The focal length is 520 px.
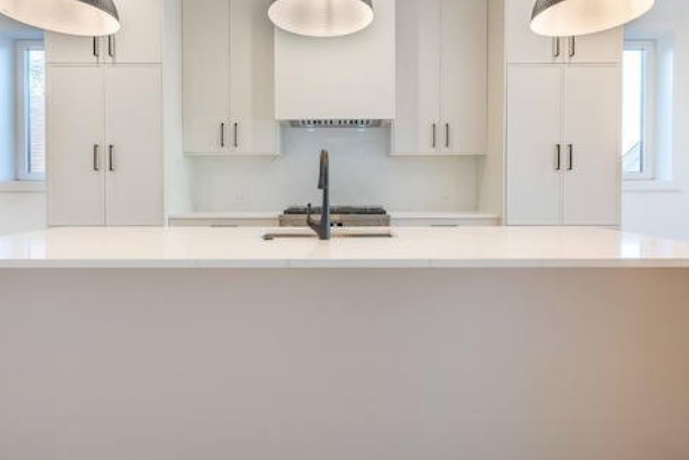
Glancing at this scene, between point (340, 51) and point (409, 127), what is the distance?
719 mm

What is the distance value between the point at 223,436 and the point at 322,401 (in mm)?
347

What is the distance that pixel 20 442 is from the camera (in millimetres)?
1679

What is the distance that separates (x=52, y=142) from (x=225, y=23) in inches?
55.6

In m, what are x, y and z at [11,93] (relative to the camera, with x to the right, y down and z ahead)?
(-2.67, -1.09, 4.02)

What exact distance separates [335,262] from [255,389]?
63 centimetres

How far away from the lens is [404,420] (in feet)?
5.76

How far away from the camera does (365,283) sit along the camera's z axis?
1720 millimetres

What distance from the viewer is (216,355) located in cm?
171

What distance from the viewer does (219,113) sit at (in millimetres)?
3650

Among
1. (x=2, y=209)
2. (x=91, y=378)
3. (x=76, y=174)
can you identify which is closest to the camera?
(x=91, y=378)

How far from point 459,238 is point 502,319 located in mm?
304

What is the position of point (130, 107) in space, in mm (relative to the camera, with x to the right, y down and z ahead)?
(-1382, -786, 3280)

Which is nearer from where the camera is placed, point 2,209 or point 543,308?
point 543,308

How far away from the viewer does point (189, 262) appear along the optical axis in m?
1.33

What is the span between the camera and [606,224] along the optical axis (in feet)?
11.3

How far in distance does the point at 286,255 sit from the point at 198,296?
0.44 m

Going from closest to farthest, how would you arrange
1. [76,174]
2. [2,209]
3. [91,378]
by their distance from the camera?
[91,378] → [76,174] → [2,209]

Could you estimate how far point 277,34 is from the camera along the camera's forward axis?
11.3ft

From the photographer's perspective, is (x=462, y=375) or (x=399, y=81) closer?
(x=462, y=375)

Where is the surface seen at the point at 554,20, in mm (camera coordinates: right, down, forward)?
(848, -852, 2151)

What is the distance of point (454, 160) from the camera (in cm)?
402

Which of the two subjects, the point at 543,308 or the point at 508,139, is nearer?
the point at 543,308
